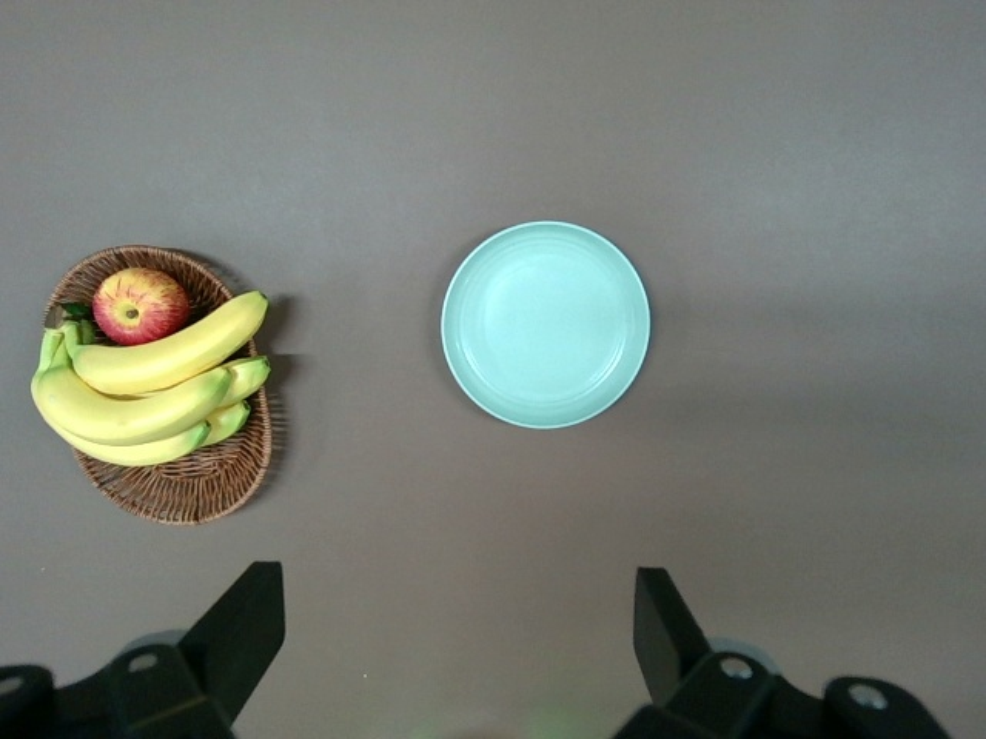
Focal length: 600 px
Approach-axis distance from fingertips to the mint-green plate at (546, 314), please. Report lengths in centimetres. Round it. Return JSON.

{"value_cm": 43}

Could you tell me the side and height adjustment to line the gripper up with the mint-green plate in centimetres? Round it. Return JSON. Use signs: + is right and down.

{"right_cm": 6, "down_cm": -8}

